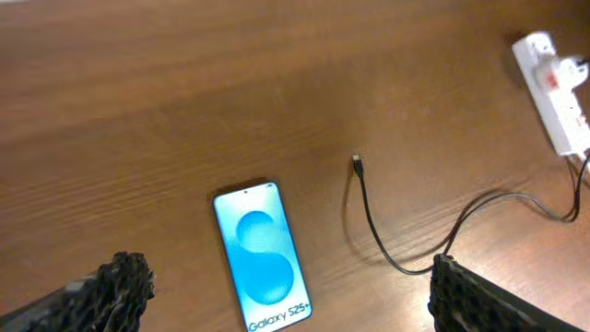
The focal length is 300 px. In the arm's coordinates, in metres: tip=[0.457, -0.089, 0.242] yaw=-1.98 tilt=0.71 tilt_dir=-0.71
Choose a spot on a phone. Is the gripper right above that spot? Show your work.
Phone: at (269, 282)
Spot straight below the gripper: (238, 244)
Gap right in the picture ≈ 0.036 m
Gap up in the picture ≈ -0.040 m
Picture right, in the arm's axes = (cos(yaw), sin(yaw)) = (cos(-1.98), sin(-1.98)) = (-0.398, -0.917)
Picture up, in the arm's axes = (-sin(yaw), cos(yaw)) = (0.917, -0.398)
Move = gap right * picture right + gap up * picture up = 0.036 * (-0.398, -0.917) + (-0.040) * (0.917, -0.398) = (-0.051, -0.017) m
Goal = tip + move = (0.457, -0.089) + (-0.051, -0.017) = (0.406, -0.106) m
Distance to move = sqrt((-0.051)^2 + (-0.017)^2) = 0.054 m
Lined up (within 0.02 m)? 0.054 >= 0.02, so no
